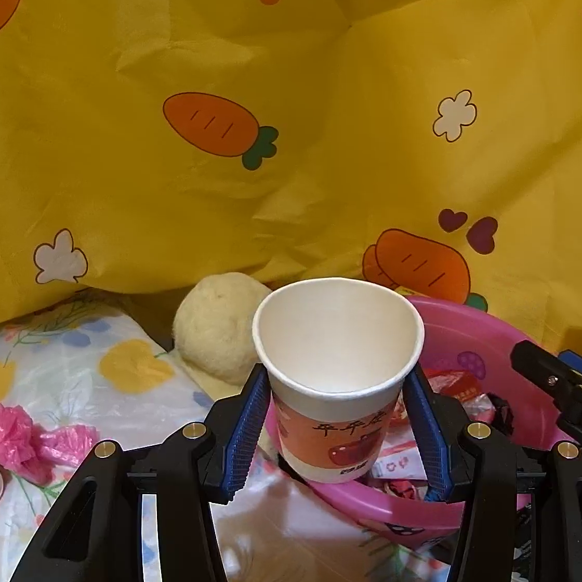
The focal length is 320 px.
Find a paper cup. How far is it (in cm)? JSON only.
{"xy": [339, 372], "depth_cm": 14.5}
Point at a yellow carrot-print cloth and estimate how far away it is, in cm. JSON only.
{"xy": [342, 143], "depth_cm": 42.3}
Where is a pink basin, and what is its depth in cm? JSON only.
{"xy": [497, 336], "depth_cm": 27.8}
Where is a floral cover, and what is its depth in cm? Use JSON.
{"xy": [81, 367], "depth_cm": 22.5}
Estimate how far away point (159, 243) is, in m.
0.343
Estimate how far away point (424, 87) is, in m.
0.329
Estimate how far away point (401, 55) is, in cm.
32.6
